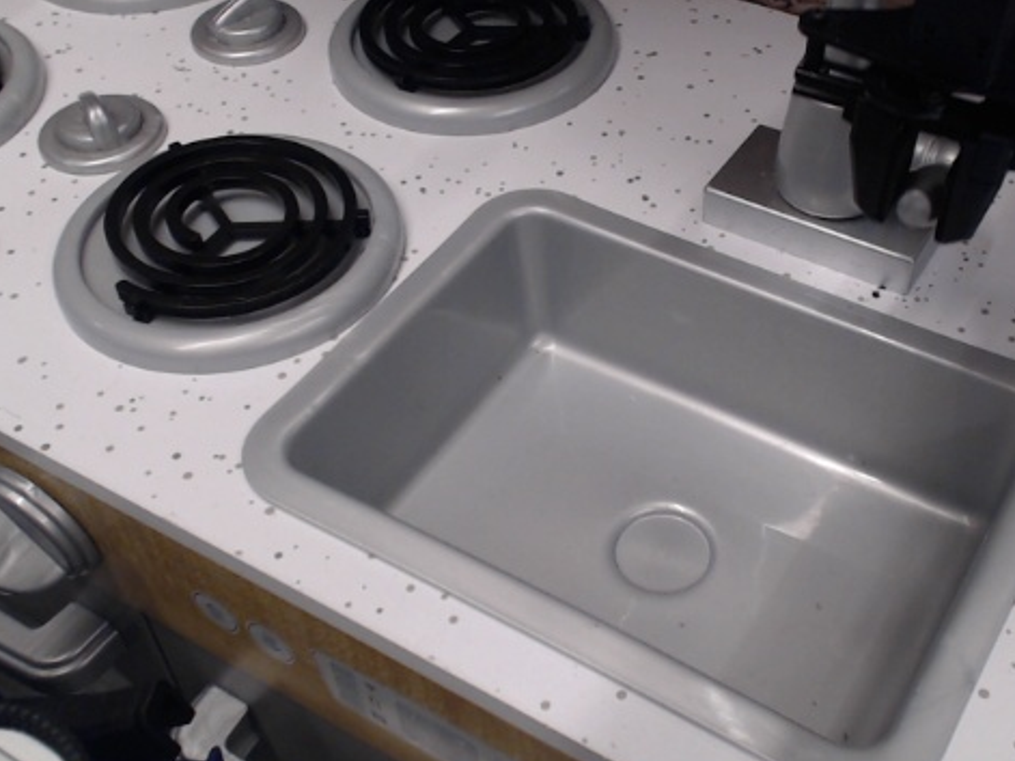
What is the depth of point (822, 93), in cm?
43.6
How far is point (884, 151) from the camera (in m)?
0.429
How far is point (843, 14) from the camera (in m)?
0.424
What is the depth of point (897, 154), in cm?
44.2
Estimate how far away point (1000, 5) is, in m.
0.377
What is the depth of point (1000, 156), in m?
0.409
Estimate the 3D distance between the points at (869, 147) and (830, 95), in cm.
2.2
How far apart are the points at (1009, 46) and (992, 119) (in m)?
0.023
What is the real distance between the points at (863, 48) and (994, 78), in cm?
4.2
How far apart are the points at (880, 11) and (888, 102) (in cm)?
3.2
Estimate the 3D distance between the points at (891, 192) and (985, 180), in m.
0.045
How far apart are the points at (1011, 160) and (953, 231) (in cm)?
3.7
